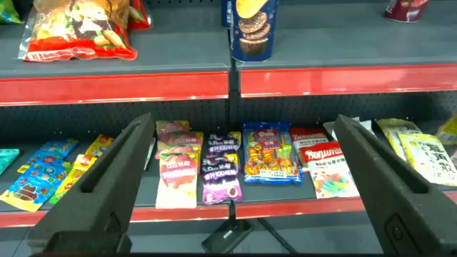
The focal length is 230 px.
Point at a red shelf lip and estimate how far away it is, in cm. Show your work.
Position in the image: (191, 86)
Endpoints: (113, 75), (114, 101)
Size in the image = sqrt((114 - 113)**2 + (101 - 75)**2) = 26 px
Actual size ~ 4.0 cm
Distance from the camera = focal length * actual size / size in the image = 230 * 4.0 / 26 = 35.4 cm
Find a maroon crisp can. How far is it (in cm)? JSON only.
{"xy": [408, 13], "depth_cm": 45.7}
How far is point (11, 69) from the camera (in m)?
0.357
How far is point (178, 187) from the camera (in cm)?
66.0
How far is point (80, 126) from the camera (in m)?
0.810
